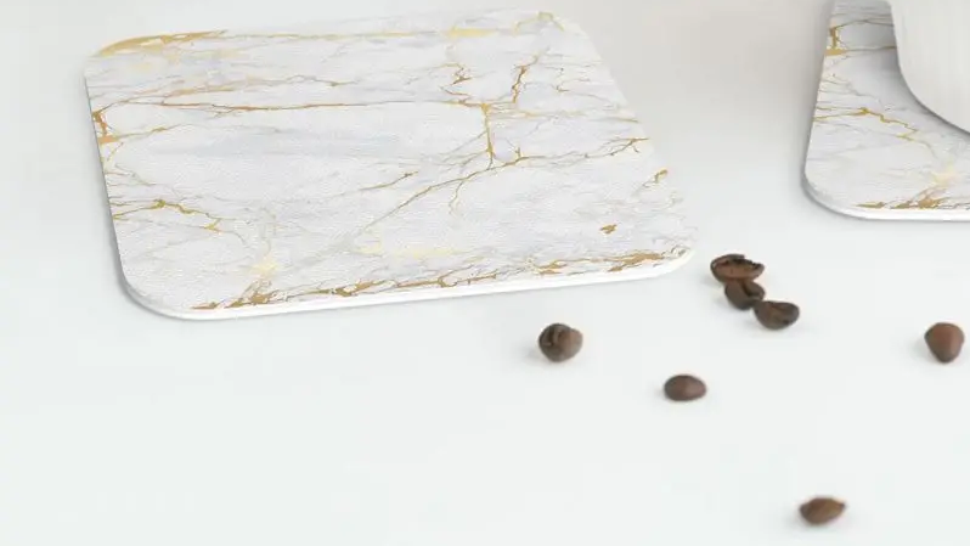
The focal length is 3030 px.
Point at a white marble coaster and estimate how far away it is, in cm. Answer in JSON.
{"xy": [374, 164], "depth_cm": 54.0}
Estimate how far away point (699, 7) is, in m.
0.60
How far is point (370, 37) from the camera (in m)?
0.58
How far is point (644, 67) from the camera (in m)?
0.58
